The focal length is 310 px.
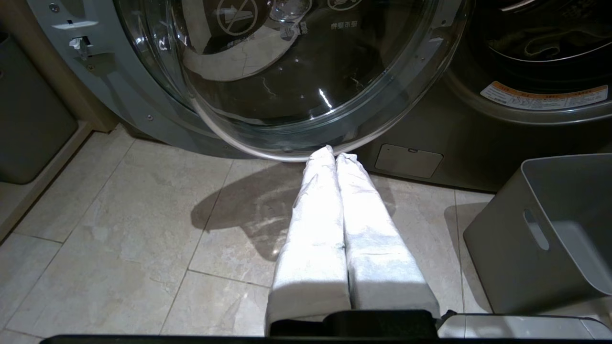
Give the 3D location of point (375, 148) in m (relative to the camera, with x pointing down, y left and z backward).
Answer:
(-0.079, -0.194, -0.846)

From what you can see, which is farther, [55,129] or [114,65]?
[55,129]

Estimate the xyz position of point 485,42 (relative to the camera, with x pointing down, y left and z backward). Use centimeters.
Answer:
(-29.3, -39.5, -66.7)

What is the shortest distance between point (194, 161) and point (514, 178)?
2.770 feet

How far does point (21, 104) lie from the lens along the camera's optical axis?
0.784 meters

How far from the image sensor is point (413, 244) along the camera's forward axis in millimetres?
827

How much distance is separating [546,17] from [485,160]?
336 millimetres

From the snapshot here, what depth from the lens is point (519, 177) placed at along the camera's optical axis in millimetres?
593

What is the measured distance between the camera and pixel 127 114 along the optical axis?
1.326ft

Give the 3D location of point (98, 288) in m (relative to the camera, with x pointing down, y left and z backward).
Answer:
(0.270, 0.497, -0.748)

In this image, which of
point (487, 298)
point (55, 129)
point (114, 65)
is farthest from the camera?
point (55, 129)

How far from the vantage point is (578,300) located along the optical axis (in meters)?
0.506

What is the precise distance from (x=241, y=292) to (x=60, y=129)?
712 mm

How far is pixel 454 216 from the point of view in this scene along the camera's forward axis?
0.879 m

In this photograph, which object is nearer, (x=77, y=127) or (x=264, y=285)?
(x=264, y=285)

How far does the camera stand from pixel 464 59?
0.642 m

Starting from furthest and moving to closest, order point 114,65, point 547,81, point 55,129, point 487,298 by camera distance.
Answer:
point 55,129
point 487,298
point 547,81
point 114,65

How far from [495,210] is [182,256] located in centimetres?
75.5

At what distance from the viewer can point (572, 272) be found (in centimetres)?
49.3

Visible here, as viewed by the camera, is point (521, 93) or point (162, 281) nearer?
point (521, 93)

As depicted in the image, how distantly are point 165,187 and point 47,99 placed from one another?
387mm

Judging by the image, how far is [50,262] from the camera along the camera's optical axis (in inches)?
30.83

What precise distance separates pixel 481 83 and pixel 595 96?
234 millimetres
